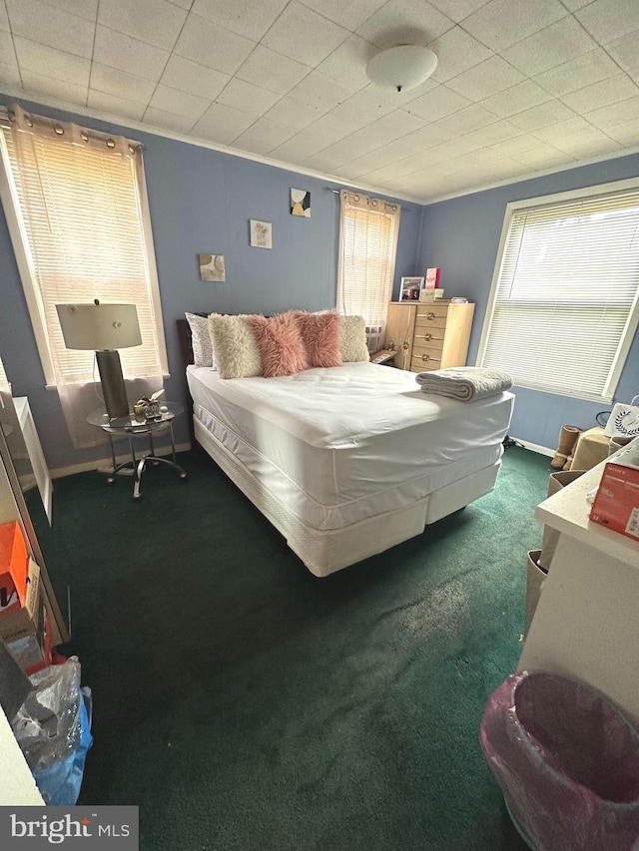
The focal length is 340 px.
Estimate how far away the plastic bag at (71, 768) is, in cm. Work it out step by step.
Edges: (81, 688), (52, 806)
Physical size ≈ 30.1 cm
Size in the image = √((81 − 52)² + (806 − 688)²) = 122 px
Distance from the camera = focal length × physical size ÷ size in the image = 340 × 30.1 ÷ 122 = 83.9 cm
